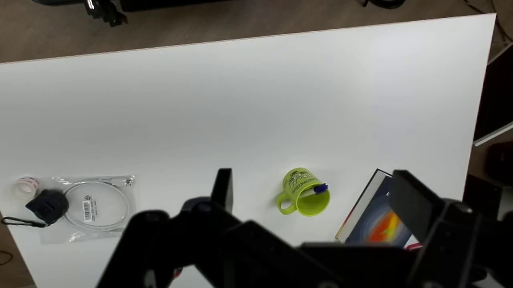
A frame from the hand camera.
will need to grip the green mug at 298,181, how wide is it around 11.7 cm
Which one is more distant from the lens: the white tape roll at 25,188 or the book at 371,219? the book
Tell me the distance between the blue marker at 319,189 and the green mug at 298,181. around 5.7 cm
